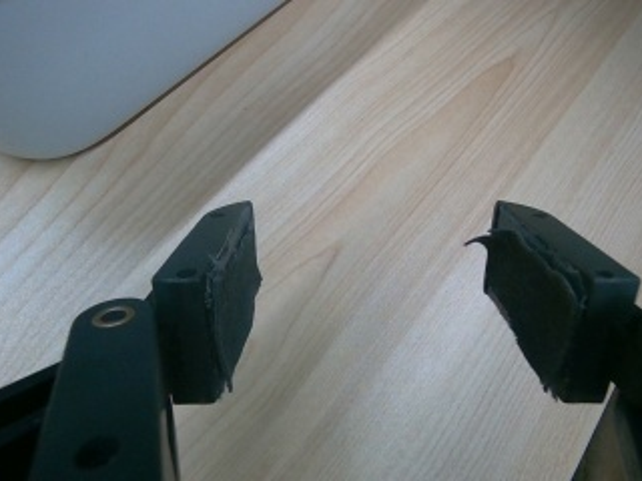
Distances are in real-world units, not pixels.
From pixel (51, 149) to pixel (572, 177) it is 22.2 centimeters.
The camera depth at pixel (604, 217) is 20.0 centimeters.
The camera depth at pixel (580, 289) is 7.2 centimeters.
